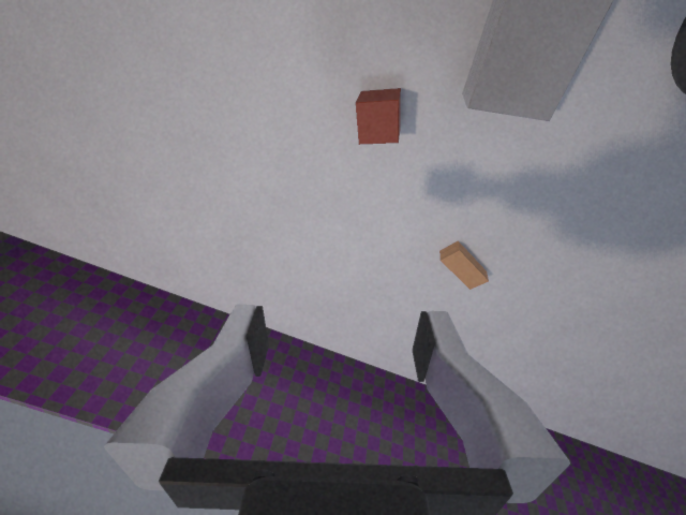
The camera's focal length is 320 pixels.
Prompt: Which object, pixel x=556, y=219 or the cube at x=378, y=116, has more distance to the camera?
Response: Pixel x=556, y=219.

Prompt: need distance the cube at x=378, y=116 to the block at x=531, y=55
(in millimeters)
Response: 90 millimetres.

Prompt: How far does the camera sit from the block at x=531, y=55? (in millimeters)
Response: 172 millimetres.

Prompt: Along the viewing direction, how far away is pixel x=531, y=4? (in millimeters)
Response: 159 millimetres.

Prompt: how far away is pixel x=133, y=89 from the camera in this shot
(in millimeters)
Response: 260 millimetres.

